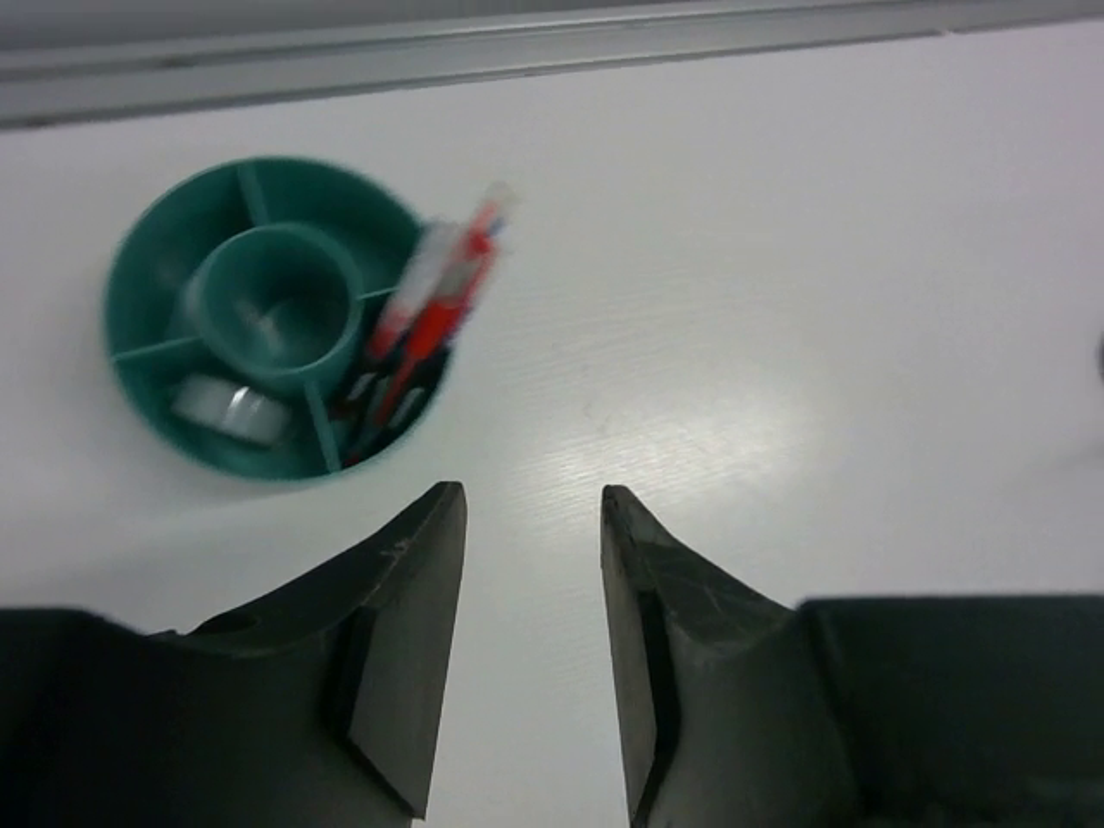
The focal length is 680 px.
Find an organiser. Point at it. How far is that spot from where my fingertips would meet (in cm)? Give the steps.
Where the fingertips would meet: pixel (530, 497), depth ≈ 14.9 cm
Organiser: pixel (254, 280), depth ≈ 31.3 cm
Ahead = object depth - fingertip depth = 31.3 - 14.9 = 16.4 cm
Right of the fingertips ≈ -13.6 cm
Down from the fingertips ≈ -8.3 cm
Distance = √(ahead² + right² + down²) = √(16.4² + (-13.6)² + (-8.3)²) = 22.9 cm
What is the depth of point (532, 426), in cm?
40.8
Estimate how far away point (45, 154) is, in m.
0.368
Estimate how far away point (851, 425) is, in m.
0.455
